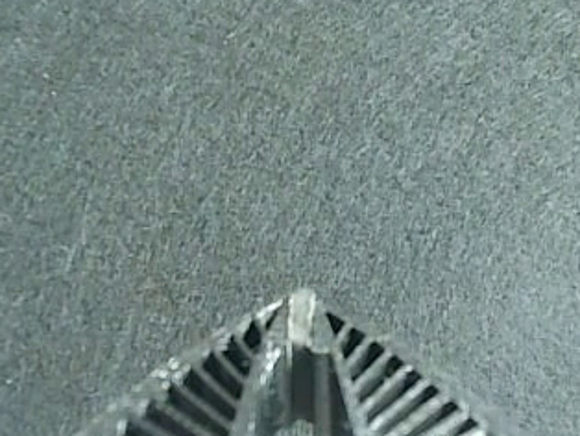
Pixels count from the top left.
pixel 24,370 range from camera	171 mm.
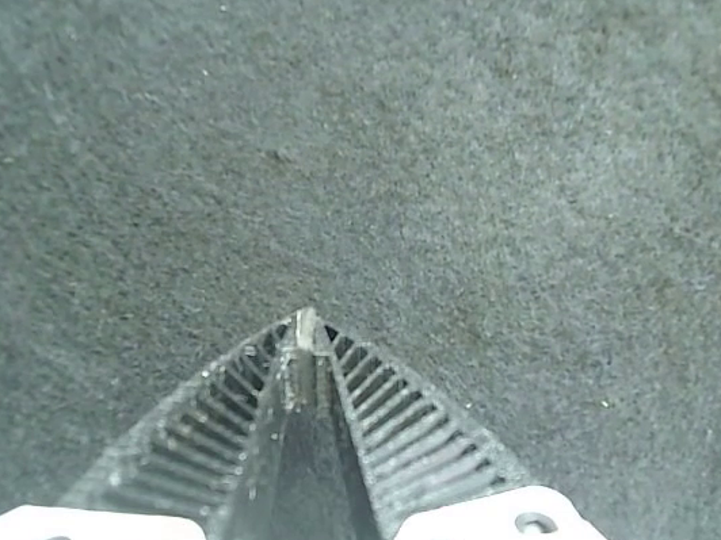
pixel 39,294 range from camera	127 mm.
